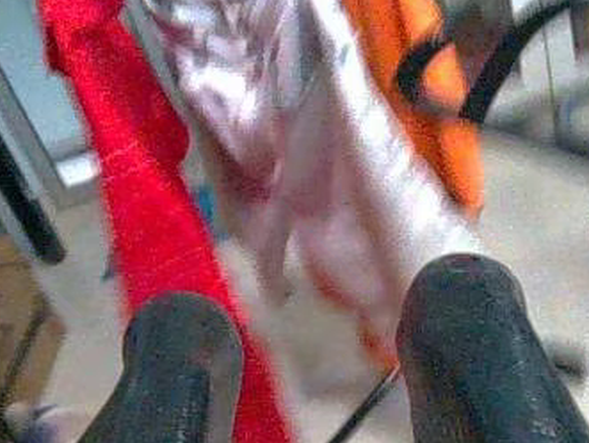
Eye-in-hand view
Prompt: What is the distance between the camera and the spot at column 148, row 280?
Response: Depth: 54.8 centimeters.

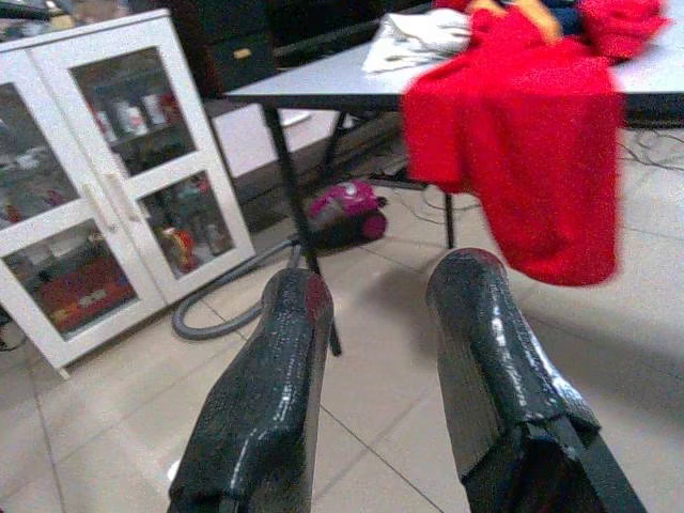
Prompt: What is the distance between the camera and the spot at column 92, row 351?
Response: Depth: 135.5 centimeters.

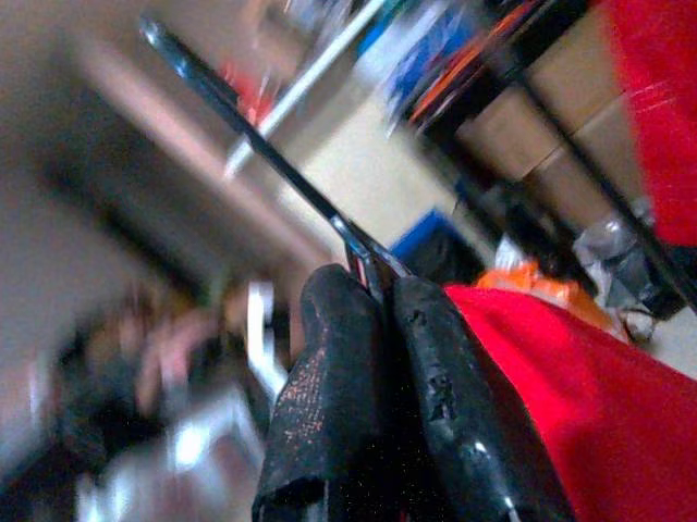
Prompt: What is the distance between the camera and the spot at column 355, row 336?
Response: Depth: 6.6 centimeters.

